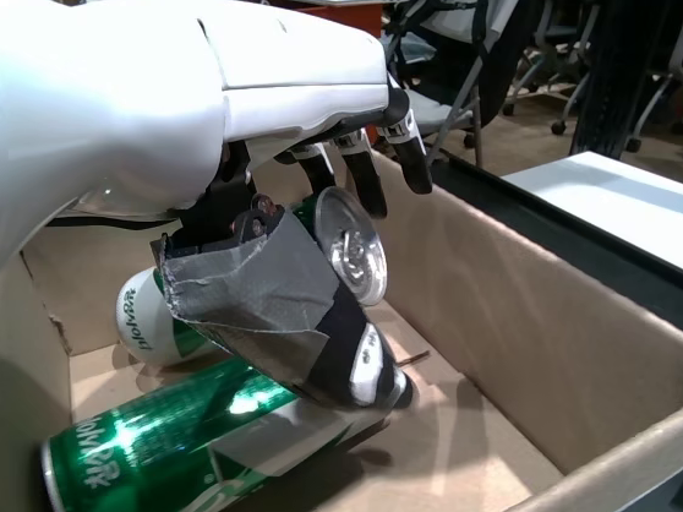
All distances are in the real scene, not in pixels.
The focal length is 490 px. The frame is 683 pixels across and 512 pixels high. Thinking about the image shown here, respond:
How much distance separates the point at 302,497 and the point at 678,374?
151mm

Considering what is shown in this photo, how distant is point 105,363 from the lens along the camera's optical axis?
263 mm

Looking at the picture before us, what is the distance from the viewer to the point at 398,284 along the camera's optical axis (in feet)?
0.962

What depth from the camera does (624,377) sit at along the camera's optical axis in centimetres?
18.0

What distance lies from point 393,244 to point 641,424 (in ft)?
0.491

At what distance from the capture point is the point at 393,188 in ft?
0.889

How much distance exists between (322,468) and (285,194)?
0.158 m

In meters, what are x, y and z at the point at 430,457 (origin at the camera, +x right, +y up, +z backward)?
(0.041, -0.093, -0.224)

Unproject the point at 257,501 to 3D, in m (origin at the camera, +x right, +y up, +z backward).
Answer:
(-0.036, -0.105, -0.205)

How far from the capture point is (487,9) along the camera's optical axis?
73.94 inches

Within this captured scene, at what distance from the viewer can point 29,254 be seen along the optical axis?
0.233 m

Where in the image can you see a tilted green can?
[347, 239]

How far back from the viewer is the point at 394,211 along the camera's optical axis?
0.275 meters

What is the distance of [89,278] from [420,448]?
188mm

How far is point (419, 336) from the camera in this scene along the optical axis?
0.290 metres
